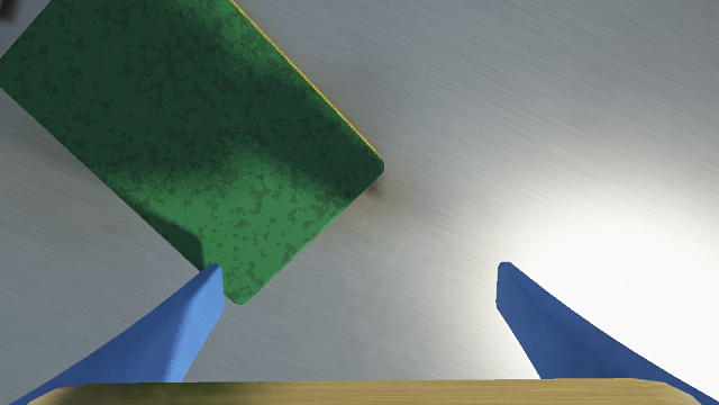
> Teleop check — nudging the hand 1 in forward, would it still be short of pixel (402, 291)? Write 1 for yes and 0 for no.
1
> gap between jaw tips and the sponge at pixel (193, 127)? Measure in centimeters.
The fingertips are 7.6 cm from the sponge at pixel (193, 127).
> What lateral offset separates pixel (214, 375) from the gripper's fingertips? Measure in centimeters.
6.7 cm left, more or less.
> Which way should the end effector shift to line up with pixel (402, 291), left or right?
Right, that's it.
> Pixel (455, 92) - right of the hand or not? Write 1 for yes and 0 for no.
1
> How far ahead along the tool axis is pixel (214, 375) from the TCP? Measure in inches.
Something like 1.9 in.
